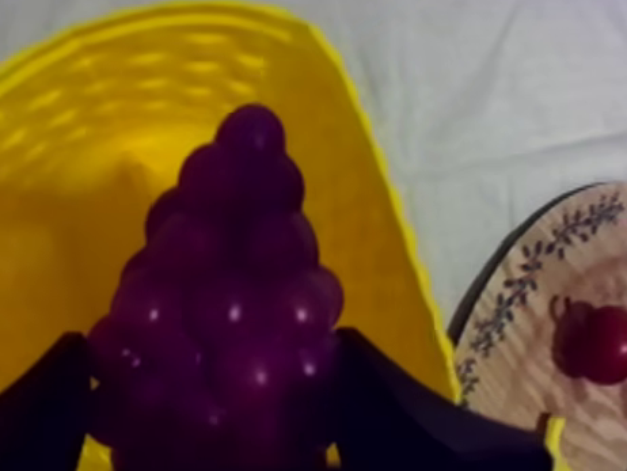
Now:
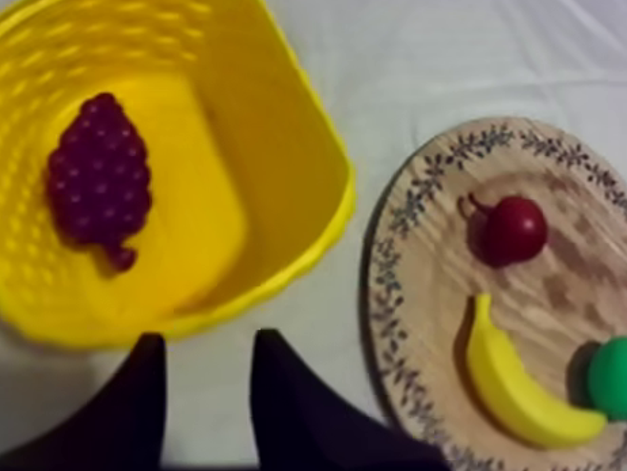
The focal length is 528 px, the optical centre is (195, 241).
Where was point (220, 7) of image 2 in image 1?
[279, 64]
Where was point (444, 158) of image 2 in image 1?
[544, 246]
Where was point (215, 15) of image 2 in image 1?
[270, 72]
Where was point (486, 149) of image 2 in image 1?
[591, 230]
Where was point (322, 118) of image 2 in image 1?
[426, 316]
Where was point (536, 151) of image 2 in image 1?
out of view
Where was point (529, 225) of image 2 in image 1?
[626, 350]
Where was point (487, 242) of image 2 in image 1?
[572, 352]
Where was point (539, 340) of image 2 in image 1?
[603, 452]
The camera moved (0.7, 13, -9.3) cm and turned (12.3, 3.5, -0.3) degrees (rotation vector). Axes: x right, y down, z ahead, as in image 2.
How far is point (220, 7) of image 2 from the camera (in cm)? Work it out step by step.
Match in image 1: (279, 64)
Lens distortion: too large to triangulate
Depth by eye: about 33.2 cm
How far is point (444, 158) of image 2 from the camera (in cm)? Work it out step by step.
Match in image 1: (544, 246)
Lens distortion: too large to triangulate
Depth by eye: about 37.8 cm
